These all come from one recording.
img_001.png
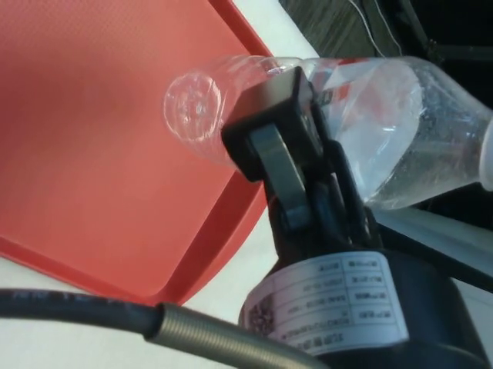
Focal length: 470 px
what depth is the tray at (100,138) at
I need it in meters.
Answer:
0.358 m.
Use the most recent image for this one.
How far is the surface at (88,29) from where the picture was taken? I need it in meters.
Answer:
0.331 m.
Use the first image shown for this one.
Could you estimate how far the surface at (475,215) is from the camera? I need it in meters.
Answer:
2.087 m.
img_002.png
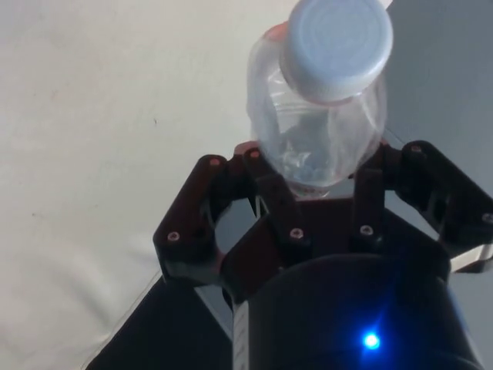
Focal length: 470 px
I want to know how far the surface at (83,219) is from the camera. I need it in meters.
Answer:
0.567 m.
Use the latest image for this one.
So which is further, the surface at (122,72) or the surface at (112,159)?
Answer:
The surface at (112,159).
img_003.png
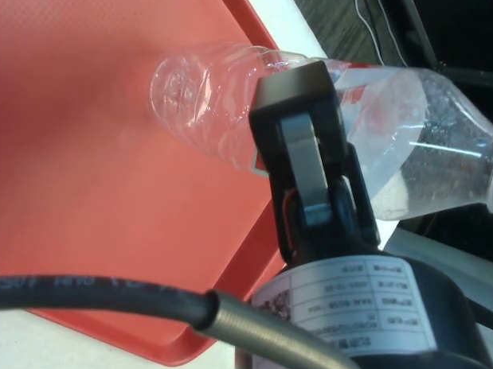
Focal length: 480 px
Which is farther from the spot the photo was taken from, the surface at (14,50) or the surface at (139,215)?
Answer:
The surface at (139,215).
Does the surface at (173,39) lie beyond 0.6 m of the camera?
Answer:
No.
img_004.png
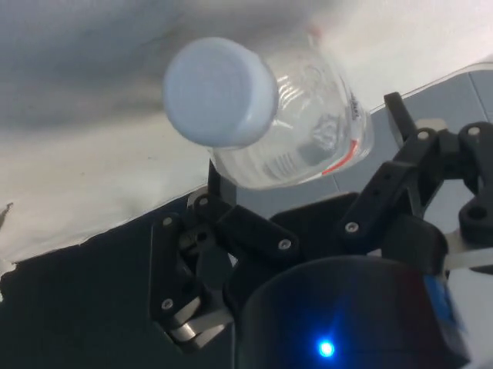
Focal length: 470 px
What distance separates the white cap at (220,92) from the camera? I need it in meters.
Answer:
0.135 m.
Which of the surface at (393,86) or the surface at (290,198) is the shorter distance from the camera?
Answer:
The surface at (393,86).
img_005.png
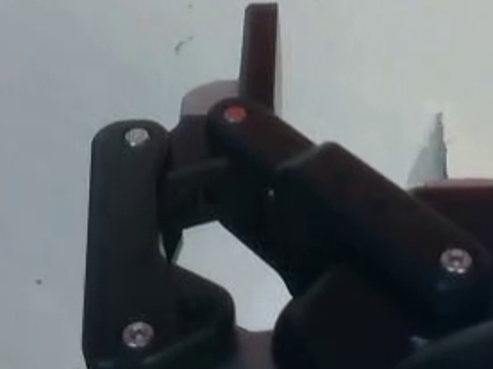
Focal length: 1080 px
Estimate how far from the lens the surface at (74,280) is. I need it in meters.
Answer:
0.740 m.
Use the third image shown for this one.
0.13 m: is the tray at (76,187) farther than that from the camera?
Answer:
Yes.
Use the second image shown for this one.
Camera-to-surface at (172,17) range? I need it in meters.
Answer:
0.419 m.
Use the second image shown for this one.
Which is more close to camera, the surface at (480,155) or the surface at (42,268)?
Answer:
The surface at (42,268).
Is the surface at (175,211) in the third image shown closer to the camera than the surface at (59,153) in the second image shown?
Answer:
Yes.
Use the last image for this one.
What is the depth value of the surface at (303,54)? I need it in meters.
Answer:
0.614 m.
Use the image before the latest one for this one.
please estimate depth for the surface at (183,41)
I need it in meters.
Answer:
0.175 m.
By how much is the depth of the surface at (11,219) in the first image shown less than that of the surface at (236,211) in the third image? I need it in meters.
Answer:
0.084 m.
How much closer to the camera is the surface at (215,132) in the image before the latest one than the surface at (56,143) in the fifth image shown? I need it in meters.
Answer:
0.523 m.
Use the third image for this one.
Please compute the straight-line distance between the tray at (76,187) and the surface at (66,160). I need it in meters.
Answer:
0.020 m.
